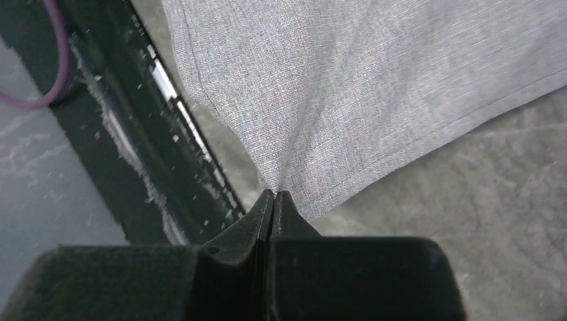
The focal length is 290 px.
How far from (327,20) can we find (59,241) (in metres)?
0.325

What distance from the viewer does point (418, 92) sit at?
0.642ft

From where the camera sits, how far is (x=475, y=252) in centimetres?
21.9

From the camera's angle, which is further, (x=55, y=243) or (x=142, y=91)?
(x=55, y=243)

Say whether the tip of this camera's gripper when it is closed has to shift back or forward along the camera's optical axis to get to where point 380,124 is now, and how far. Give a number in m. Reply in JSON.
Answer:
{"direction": "forward", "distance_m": 0.042}

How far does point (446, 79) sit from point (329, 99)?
0.269 ft

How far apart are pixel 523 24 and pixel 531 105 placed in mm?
54

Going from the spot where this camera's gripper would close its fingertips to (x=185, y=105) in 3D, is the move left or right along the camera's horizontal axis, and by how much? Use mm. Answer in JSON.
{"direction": "left", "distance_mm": 81}

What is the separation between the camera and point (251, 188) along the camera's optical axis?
0.245 metres

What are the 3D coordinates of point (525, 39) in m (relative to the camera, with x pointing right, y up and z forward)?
(0.153, 0.077, 0.185)

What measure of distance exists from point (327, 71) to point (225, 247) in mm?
145

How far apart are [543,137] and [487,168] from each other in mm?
40

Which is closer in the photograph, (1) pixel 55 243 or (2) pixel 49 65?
(2) pixel 49 65

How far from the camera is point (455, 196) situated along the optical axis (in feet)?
0.705

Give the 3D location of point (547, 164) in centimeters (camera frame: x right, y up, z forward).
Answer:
(18.1, -0.4, 20.0)

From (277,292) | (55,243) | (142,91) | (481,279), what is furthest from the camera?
(55,243)

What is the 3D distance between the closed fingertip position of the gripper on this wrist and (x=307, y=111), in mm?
59

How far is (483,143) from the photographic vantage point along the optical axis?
20.6 cm

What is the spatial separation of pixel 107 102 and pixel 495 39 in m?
0.303

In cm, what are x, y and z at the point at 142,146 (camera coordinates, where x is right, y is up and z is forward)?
(-12.9, 1.1, 25.5)

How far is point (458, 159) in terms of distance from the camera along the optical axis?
21.0 centimetres

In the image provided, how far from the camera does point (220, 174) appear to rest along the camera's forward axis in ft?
0.813

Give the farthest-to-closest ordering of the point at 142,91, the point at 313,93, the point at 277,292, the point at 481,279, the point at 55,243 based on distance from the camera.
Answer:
the point at 55,243, the point at 142,91, the point at 481,279, the point at 313,93, the point at 277,292

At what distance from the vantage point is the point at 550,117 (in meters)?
0.195

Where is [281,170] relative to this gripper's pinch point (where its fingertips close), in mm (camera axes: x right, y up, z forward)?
(2, 13, 10)

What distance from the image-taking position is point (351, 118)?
0.186 m

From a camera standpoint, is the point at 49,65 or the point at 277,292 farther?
the point at 49,65
